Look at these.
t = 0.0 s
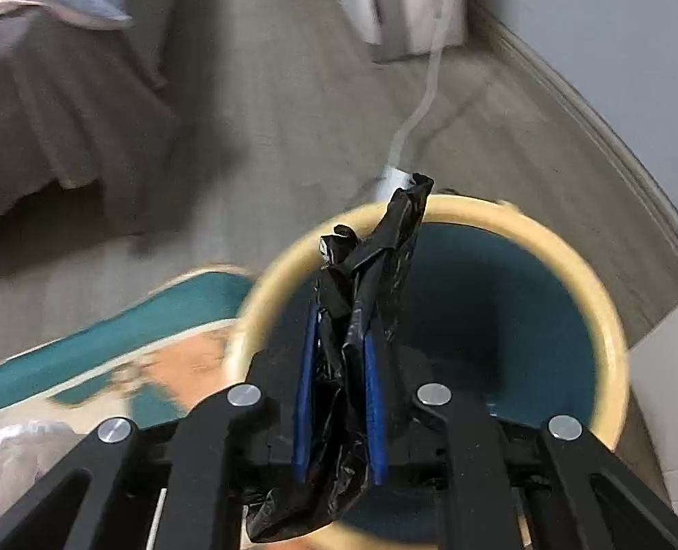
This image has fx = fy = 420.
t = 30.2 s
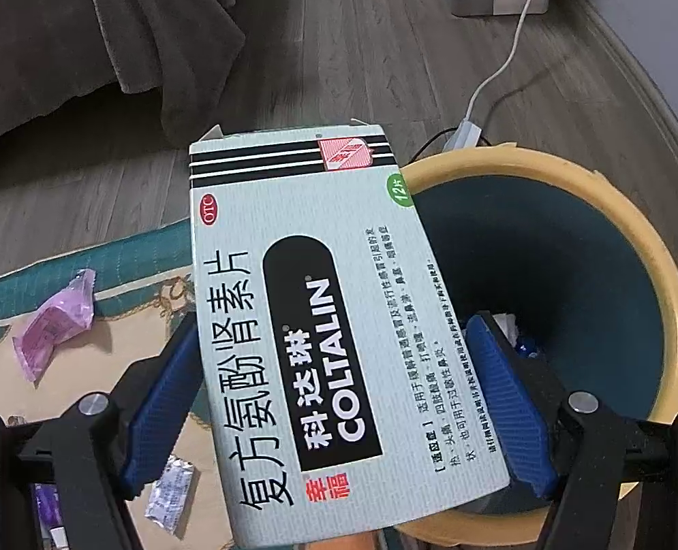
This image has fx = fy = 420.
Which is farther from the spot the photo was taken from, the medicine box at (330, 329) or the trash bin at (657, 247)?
The trash bin lies farther out.

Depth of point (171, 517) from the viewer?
Around 234 millimeters.

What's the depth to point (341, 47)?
The depth is 763 millimeters.

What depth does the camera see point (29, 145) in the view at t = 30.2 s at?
Point (29, 145) in the view at t = 30.2 s sits about 833 millimeters away.

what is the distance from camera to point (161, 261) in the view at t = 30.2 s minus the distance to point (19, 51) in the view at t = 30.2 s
Around -205 millimeters, I think.

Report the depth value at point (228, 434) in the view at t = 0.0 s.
Somewhere near 70 millimeters.

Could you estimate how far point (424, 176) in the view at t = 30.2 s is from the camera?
I'd estimate 279 millimeters.

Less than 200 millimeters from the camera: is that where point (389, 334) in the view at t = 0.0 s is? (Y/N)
Y.

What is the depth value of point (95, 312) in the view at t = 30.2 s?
It's about 313 millimeters away.

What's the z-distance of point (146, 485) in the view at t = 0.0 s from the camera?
Point (146, 485) in the view at t = 0.0 s sits about 68 millimeters away.

